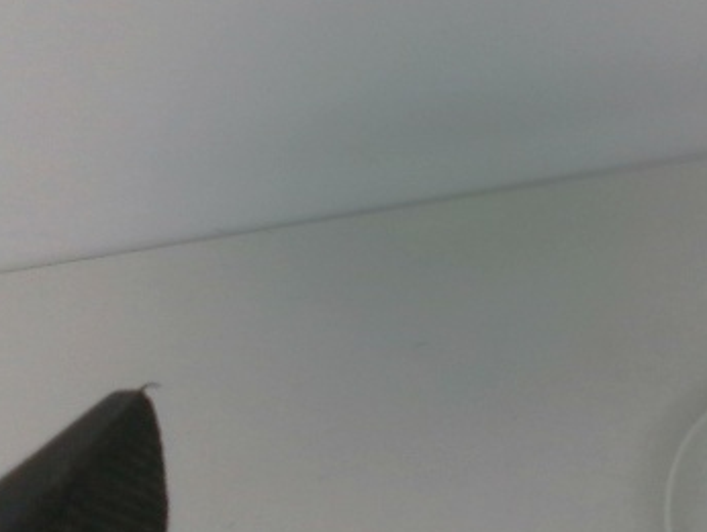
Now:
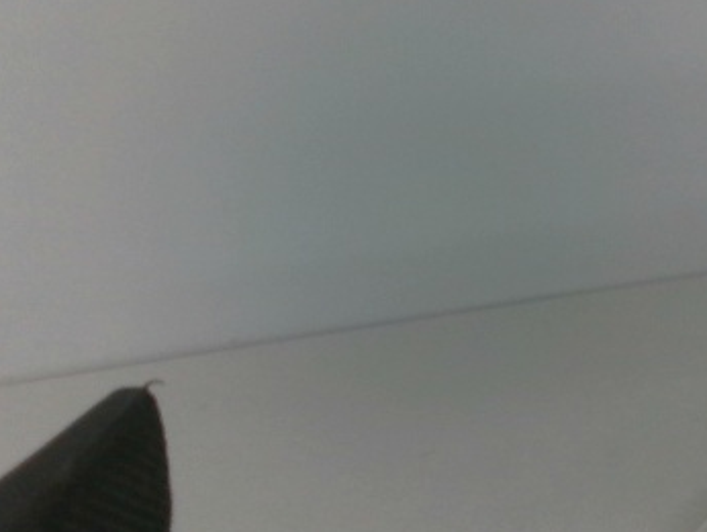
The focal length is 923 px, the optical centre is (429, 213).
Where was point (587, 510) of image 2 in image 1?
[578, 401]
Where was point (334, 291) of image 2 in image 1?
[320, 178]
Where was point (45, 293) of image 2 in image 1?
[19, 184]
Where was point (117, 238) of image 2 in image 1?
[89, 127]
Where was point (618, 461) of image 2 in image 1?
[610, 351]
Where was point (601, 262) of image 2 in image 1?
[599, 144]
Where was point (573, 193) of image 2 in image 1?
[570, 73]
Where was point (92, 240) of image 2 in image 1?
[63, 129]
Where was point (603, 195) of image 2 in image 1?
[603, 75]
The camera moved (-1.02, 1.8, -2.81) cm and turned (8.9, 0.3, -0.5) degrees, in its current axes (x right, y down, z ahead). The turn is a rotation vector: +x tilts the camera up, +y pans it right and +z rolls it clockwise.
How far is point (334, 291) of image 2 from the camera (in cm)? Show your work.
Match in image 1: (320, 178)
Lens distortion: small
Corrected for the turn = (320, 178) rotated by (-8.9, -0.3, 0.5) degrees = (314, 321)
Disparity in y = 321 - 291 = 30 px
Pixels from centre = 321 - 213 = 108 px
Depth = (focal length * move down - pixels from centre * move ahead) / disparity = (923 * 1.8 - 108 * (-2.81)) / 30 = (1661.4 - (-303.48)) / 30 = 1964.88 / 30 = 65.5 cm
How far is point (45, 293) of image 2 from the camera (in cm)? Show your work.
Match in image 1: (19, 184)
Lens distortion: small
Corrected for the turn = (19, 184) rotated by (-8.9, -0.3, 0.5) degrees = (10, 324)
Disparity in x = 10 - 45 = -35 px
Pixels from centre = 10 - 429 = -419 px
Depth = (focal length * move right - pixels from centre * move ahead) / disparity = (923 * (-1.02) - (-419) * (-2.81)) / (-35) = (-941.46 - 1177.39) / (-35) = -2118.85 / (-35) = 60.5 cm
